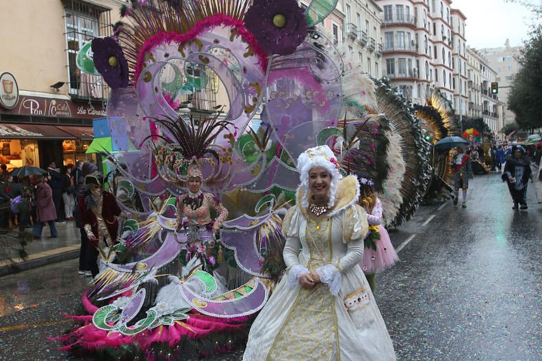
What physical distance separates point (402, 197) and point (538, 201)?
621 cm

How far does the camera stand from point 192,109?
7.56 metres

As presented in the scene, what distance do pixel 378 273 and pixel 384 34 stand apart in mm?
51829

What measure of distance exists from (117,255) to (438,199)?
1275cm

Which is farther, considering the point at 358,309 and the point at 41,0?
the point at 41,0

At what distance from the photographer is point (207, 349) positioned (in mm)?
4440

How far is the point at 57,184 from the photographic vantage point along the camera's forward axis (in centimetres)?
1356

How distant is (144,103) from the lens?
660 centimetres

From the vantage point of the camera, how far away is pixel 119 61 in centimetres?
664

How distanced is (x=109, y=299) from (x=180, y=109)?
10.4ft

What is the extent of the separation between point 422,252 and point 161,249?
16.4ft

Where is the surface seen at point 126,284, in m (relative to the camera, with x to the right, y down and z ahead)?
(-1.58, 1.14, 5.38)

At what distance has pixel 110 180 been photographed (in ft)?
30.8

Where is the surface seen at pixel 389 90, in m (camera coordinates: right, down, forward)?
(2.40, -1.83, 10.30)

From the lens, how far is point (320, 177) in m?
3.42

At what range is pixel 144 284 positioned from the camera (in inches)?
207

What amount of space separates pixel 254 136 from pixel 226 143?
1.18ft

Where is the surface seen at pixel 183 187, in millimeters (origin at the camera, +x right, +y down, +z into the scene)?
(-1062, 87, 5967)

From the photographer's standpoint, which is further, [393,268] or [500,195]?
[500,195]

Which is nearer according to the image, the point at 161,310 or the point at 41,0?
the point at 161,310

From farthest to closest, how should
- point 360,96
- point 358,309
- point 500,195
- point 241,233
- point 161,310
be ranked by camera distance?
point 500,195 → point 360,96 → point 241,233 → point 161,310 → point 358,309

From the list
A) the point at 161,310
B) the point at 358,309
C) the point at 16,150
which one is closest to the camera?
the point at 358,309

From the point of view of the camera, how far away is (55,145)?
15576 mm
